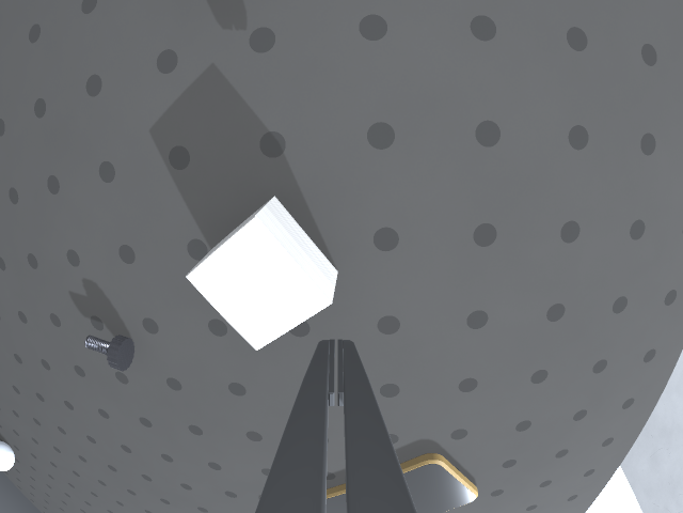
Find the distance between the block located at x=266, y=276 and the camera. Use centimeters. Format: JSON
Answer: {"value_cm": 12.5}
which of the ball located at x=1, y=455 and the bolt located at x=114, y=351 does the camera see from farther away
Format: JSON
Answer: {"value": "ball"}
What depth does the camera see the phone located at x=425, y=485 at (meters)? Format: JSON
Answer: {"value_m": 0.200}
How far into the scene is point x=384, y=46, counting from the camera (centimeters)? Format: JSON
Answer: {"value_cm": 11.5}
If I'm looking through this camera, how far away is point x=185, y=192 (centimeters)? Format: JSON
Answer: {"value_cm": 14.3}
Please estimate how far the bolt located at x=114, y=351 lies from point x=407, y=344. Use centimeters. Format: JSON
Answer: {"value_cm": 14.9}
